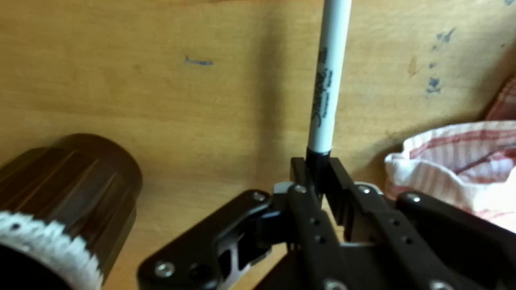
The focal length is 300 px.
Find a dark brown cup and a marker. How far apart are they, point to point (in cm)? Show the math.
Dark brown cup: pixel (84, 181), depth: about 13.5 cm
Marker: pixel (329, 81), depth: about 13.8 cm
Offset across the image: about 12.2 cm
Depth offset = 13.8 - 13.5 = 0.3 cm
Straight-line distance = sqrt(offset across the image^2 + depth offset^2) = sqrt(12.2^2 + 0.3^2) = 12.2 cm
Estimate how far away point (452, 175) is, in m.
0.147
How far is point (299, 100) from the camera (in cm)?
16.5
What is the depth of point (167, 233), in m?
0.213
